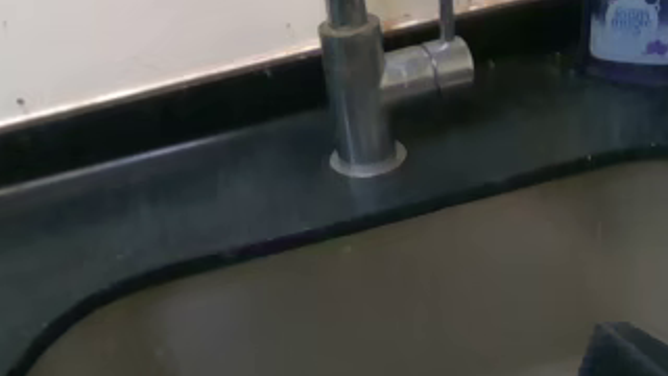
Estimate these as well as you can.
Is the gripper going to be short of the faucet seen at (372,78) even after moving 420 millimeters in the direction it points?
No.

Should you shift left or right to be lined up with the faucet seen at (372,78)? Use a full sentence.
Relative to my fingers, the faucet seen at (372,78) is on my right.

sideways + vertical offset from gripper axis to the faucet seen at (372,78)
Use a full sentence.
The gripper should go 66 millimeters to the right and 96 millimeters down.

